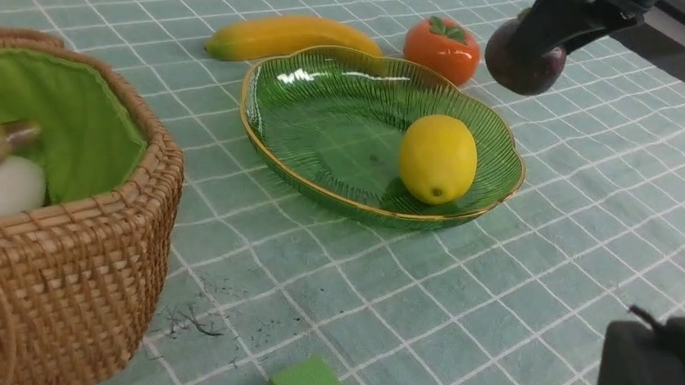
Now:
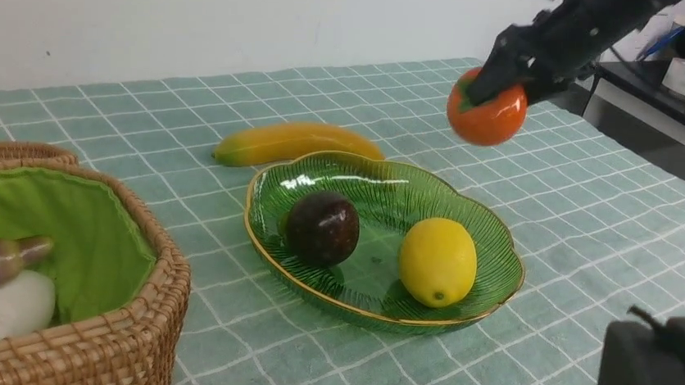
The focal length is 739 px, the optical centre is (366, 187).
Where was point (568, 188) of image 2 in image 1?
[570, 90]
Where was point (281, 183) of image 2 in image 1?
[278, 77]
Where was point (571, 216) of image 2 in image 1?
[572, 118]
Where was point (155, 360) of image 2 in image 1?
[149, 245]
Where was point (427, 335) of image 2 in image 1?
[424, 230]
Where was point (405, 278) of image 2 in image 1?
[403, 174]
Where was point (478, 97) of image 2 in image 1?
moved
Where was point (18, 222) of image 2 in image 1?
[3, 105]
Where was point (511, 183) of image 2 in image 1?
hidden
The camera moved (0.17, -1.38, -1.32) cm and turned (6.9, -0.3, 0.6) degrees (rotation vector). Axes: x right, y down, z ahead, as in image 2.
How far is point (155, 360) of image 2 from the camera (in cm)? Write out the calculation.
Same point in image 1: (149, 245)
Lens distortion: small
Corrected for the turn = (149, 245) rotated by (-6.9, 0.3, -0.6) degrees = (151, 338)
Parallax in y = 338 - 360 = -22 px
Pixels from centre = 338 - 187 = 151 px
Depth = (focal length * move down - pixels from centre * move ahead) / parallax = (739 * (-1.38) - 151 * (-1.32)) / (-22) = (-1019.82 - (-199.32)) / (-22) = -820.5 / (-22) = 37.3 cm
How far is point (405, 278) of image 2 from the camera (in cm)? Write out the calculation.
Same point in image 1: (403, 174)
Lens distortion: small
Corrected for the turn = (403, 174) rotated by (-6.9, 0.3, -0.6) degrees = (407, 263)
Parallax in y = 263 - 278 = -15 px
Pixels from centre = 263 - 187 = 76 px
Depth = (focal length * move down - pixels from centre * move ahead) / parallax = (739 * (-1.38) - 76 * (-1.32)) / (-15) = (-1019.82 - (-100.32)) / (-15) = -919.5 / (-15) = 61.3 cm
